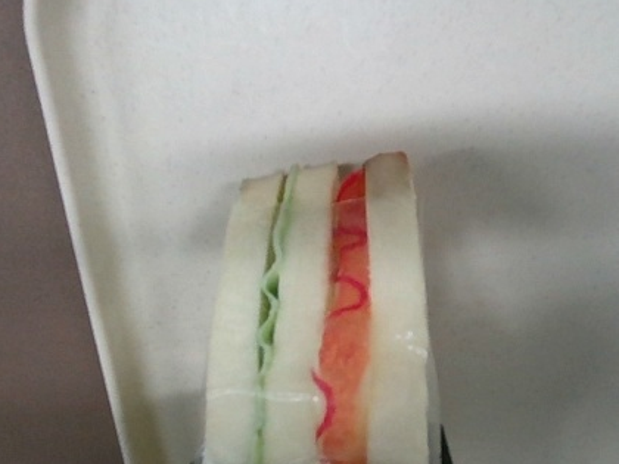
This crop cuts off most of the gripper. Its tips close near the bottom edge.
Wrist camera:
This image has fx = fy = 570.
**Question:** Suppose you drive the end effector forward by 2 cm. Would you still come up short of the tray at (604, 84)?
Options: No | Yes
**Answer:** No

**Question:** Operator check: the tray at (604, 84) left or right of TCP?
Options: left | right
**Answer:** right

